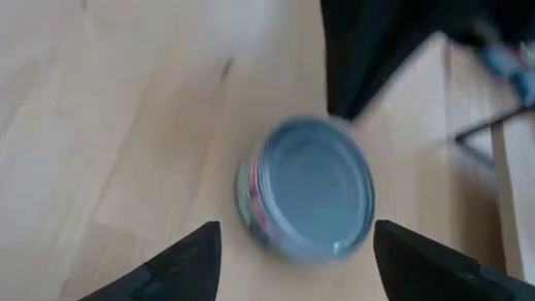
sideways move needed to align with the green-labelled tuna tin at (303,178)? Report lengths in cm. right 1.3 cm
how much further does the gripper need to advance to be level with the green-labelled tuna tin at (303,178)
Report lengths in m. about 0.084 m
